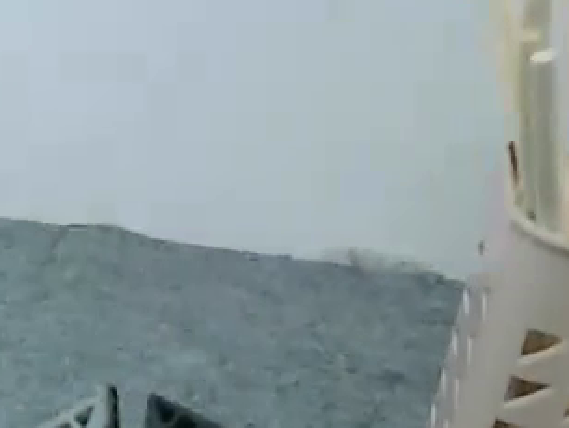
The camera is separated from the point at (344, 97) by 44.9 cm.
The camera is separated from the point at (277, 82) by 44.6 cm.
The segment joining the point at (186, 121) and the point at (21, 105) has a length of 9.2 cm.
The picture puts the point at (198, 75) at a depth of 44.6 cm.
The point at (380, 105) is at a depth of 45.0 cm.
